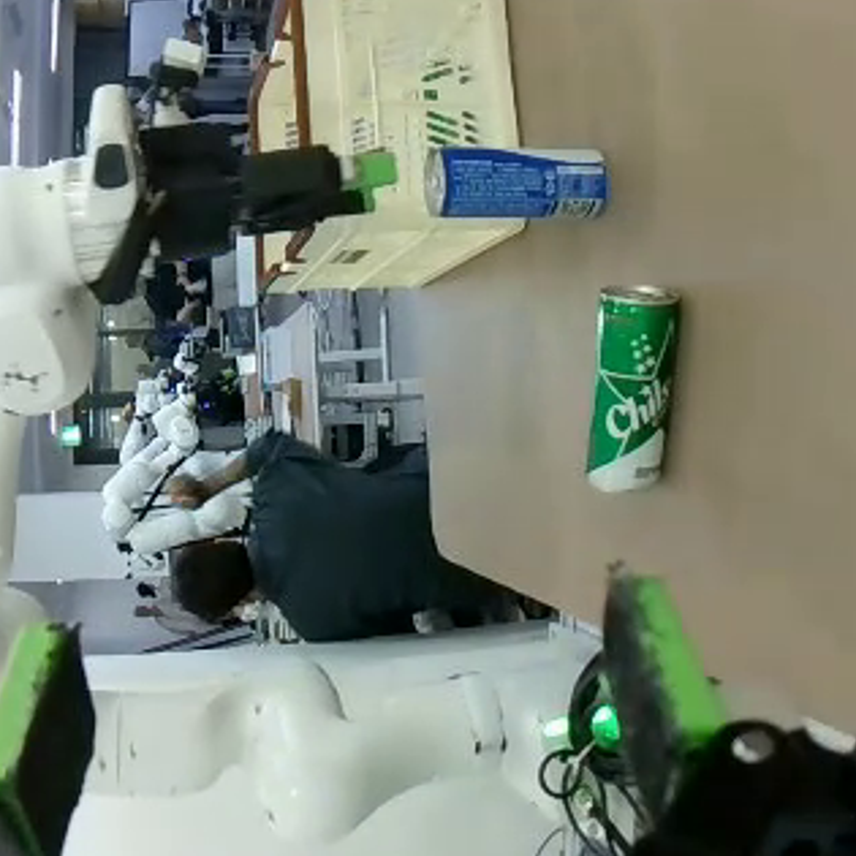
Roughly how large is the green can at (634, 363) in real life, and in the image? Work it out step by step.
Real span ~ 13.5 cm
Opposite edges: (625, 489), (640, 289)
Span in pixels = sqrt((640 - 625)**2 + (489 - 289)**2) = 201 px
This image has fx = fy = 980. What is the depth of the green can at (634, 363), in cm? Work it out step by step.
Depth = focal length * real span / span in pixels = 980 * 13.5 / 201 = 65.8 cm
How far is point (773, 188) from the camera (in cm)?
51.5
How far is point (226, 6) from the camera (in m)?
5.291
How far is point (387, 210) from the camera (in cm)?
85.1
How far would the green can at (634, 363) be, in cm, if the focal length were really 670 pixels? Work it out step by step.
Depth = focal length * real span / span in pixels = 670 * 13.5 / 201 = 45.0 cm
